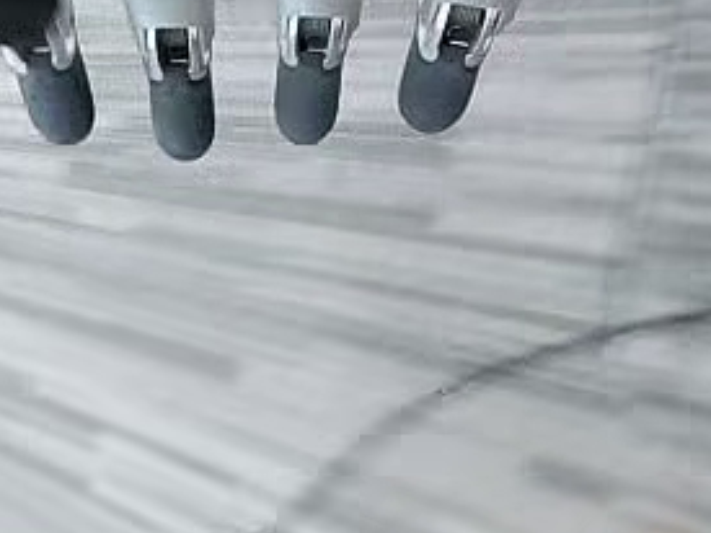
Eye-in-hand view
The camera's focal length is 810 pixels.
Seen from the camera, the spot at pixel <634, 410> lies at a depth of 719mm.
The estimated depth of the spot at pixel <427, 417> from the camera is 809mm.
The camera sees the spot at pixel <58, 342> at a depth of 1103mm.
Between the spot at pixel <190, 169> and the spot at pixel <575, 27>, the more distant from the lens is the spot at pixel <190, 169>.
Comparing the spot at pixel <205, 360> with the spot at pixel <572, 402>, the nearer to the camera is the spot at pixel <572, 402>.
